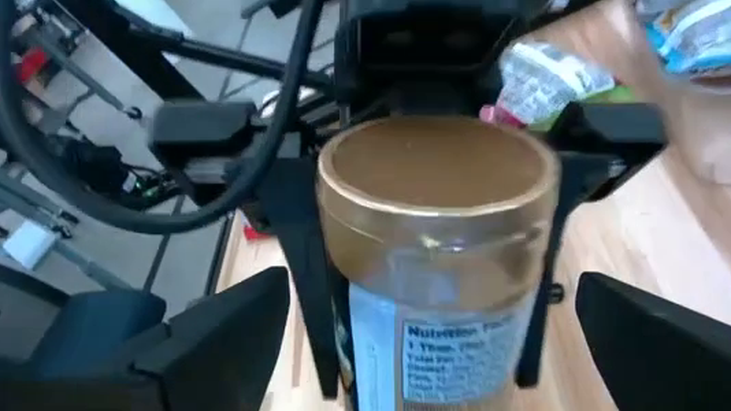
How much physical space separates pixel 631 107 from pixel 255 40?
12.059ft

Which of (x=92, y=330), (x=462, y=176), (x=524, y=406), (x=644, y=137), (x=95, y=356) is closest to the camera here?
(x=462, y=176)

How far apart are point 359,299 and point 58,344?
4.874ft

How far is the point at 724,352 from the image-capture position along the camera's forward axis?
0.061m

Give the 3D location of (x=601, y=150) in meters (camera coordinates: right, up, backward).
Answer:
(0.084, 0.020, -0.152)

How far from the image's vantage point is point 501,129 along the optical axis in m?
0.127

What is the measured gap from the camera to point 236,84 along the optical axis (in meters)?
3.351

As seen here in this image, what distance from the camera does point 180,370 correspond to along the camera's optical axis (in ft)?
0.209

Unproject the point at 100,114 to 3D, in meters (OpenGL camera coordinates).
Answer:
(-2.411, 0.829, -4.212)

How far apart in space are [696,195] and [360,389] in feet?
1.065

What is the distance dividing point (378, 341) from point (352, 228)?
0.032m

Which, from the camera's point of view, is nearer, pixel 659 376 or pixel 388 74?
pixel 659 376

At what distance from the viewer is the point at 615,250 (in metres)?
0.330

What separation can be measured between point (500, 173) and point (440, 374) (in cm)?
5.2

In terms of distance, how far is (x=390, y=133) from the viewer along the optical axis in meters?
0.127

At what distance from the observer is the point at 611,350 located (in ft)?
0.287

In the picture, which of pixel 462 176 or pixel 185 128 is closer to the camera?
pixel 462 176

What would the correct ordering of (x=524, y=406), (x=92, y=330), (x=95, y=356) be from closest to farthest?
(x=524, y=406) → (x=95, y=356) → (x=92, y=330)

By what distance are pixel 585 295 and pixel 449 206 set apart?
0.040 metres

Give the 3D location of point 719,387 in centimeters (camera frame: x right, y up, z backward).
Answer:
(5.2, -2.7, -6.1)

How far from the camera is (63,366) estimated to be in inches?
46.81

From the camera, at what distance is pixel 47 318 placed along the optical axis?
4.494ft

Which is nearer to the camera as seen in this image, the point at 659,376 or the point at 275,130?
the point at 659,376
